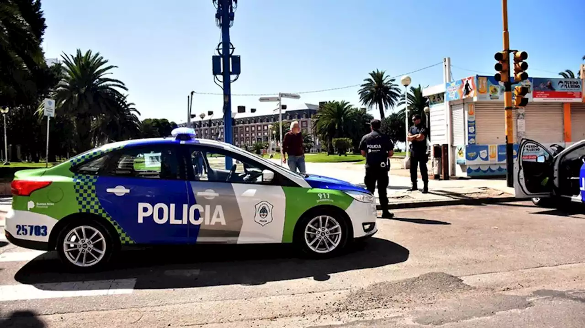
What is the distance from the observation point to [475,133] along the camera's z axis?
1570 cm

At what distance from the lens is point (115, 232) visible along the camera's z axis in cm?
495

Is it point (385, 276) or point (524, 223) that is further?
point (524, 223)

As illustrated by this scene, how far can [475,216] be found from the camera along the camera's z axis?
8.47m

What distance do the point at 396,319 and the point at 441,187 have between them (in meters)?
9.68

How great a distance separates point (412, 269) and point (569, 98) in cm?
1500

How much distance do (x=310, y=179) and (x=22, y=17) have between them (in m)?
17.6

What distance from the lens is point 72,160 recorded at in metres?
5.11

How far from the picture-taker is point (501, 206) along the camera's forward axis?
384 inches

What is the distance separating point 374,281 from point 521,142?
589cm

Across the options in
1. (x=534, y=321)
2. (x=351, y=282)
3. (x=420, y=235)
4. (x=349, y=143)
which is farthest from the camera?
(x=349, y=143)

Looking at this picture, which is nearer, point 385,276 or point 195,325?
point 195,325

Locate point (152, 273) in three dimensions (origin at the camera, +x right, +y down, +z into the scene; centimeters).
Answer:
(-155, 122, 489)

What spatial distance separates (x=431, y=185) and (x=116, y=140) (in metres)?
37.7

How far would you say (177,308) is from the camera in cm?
388

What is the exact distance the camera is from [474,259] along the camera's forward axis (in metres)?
5.30

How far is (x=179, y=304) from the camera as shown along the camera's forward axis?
3.99 metres

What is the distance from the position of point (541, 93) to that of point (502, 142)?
2.24 meters

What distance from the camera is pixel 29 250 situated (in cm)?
609

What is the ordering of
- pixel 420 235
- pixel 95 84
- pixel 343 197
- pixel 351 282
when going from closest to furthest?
pixel 351 282 < pixel 343 197 < pixel 420 235 < pixel 95 84

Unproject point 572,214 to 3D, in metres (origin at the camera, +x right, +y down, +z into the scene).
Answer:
(5.26, 0.95, 8.26)

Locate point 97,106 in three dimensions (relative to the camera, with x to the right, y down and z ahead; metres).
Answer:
(-17.00, -5.03, 38.25)
